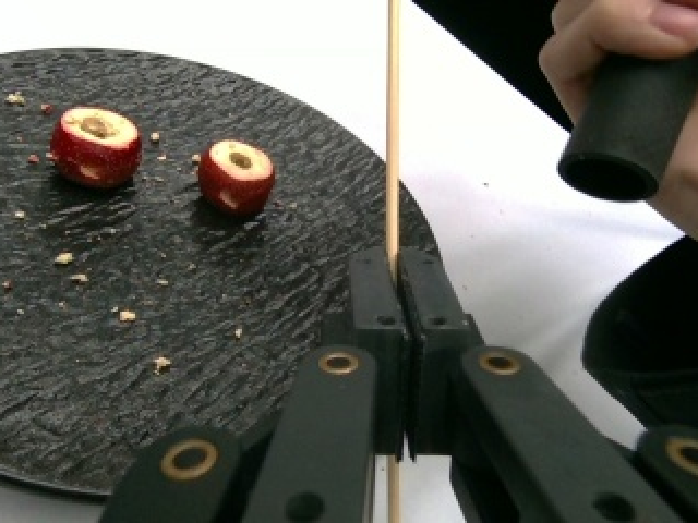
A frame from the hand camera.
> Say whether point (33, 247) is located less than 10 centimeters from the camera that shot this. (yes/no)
no
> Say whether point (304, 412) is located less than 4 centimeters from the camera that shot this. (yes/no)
no
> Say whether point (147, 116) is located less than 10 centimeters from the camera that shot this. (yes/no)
no
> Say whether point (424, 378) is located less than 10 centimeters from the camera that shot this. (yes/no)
yes
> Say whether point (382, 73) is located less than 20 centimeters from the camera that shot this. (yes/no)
no
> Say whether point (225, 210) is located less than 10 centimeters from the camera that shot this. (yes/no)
no
